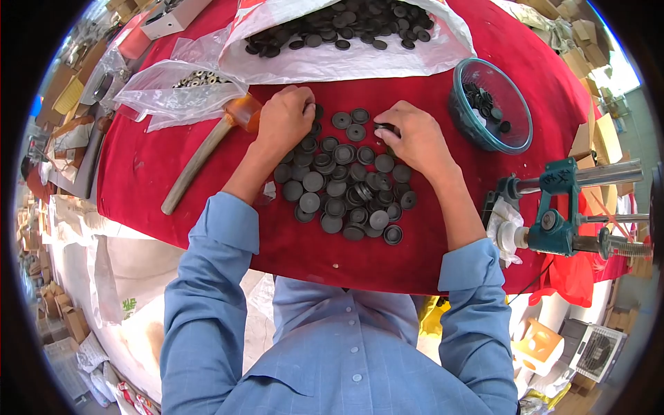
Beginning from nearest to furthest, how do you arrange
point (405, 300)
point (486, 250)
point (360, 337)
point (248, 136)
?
point (486, 250) → point (360, 337) → point (248, 136) → point (405, 300)

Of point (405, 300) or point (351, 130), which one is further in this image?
point (405, 300)

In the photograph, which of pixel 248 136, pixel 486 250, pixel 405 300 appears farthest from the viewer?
pixel 405 300

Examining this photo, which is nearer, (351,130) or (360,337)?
(360,337)

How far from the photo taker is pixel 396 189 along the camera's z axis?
355 mm

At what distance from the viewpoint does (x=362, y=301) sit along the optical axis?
459 millimetres

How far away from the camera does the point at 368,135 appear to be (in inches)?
14.12

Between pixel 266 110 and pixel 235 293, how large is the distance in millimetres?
285

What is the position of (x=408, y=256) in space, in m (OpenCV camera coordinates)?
(0.118, 0.070, 0.356)

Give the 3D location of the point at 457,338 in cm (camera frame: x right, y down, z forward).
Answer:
(17.6, 18.5, 24.7)

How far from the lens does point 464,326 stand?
0.773 ft

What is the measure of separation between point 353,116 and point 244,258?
30.1 centimetres

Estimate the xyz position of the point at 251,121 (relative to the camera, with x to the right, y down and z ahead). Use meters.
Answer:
(-0.147, -0.157, 0.304)

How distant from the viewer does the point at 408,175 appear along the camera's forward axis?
34.7 centimetres

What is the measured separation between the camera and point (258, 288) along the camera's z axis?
1011 millimetres

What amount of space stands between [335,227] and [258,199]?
14.1cm

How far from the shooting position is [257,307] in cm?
100.3

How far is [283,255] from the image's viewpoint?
1.135 feet

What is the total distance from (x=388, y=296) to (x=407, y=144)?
383 millimetres

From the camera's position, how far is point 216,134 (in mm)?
307

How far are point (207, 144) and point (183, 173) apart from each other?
0.073m

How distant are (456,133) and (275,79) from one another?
0.365m

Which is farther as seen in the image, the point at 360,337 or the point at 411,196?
the point at 411,196
